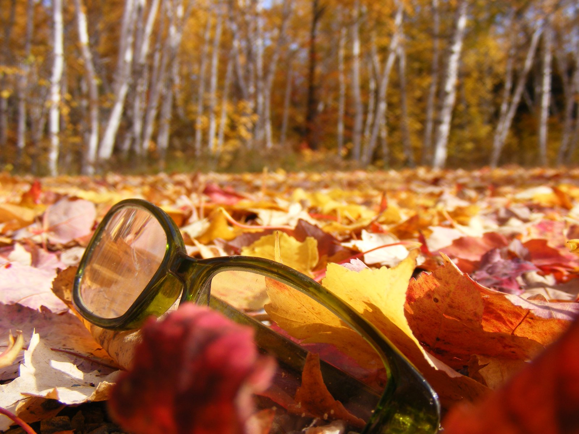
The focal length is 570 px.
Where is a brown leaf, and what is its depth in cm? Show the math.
Location: (319, 396)
Endpoints: (301, 373), (358, 427)
Apparent span = sqrt((358 - 301)^2 + (427 - 373)^2) = 79 px
Real span: about 2.6 cm
Depth = focal length * real span / apparent span = 570 * 2.6 / 79 = 18.8 cm
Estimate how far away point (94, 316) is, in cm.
24.7
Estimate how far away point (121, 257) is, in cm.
26.6
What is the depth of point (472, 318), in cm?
19.9
